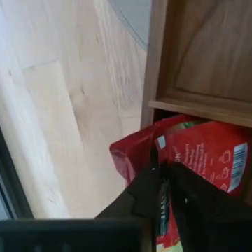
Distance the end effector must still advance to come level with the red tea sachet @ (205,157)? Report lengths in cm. 0.8 centimeters
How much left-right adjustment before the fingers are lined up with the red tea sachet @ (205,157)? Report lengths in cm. Right 2.3 centimeters
